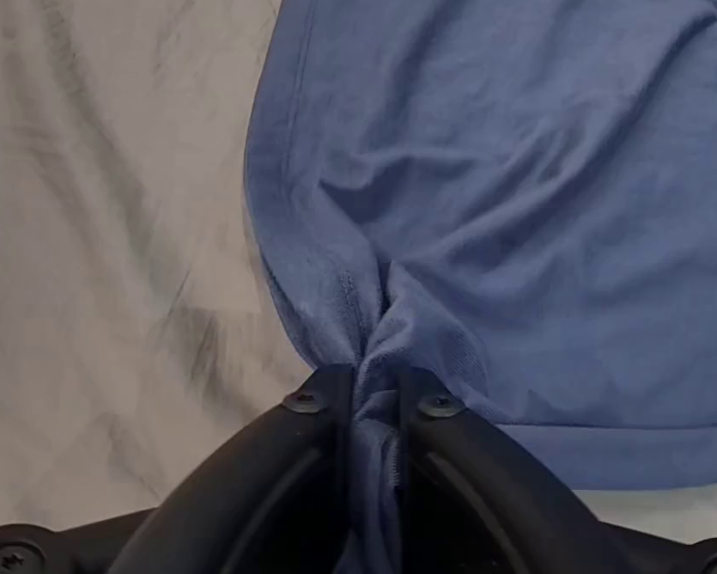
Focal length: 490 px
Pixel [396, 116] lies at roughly 207mm from the camera.
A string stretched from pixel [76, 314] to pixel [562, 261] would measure 191mm.
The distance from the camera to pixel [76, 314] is 168mm.
